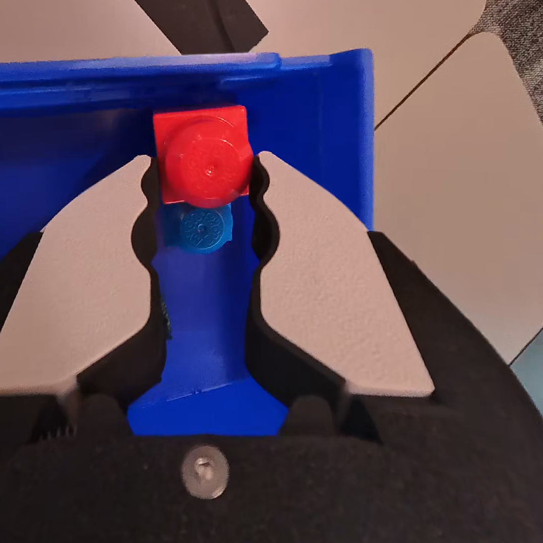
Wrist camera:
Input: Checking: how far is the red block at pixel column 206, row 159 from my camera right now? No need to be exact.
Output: I'd say 11 cm.
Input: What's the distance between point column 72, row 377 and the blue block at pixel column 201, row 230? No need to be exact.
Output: They're about 10 cm apart.
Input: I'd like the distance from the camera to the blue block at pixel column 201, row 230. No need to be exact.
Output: It's about 15 cm away.
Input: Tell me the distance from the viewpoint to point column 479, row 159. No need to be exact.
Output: About 32 cm.
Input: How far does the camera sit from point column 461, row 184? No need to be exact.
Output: Around 32 cm.
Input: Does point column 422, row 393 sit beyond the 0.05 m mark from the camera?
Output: Yes.
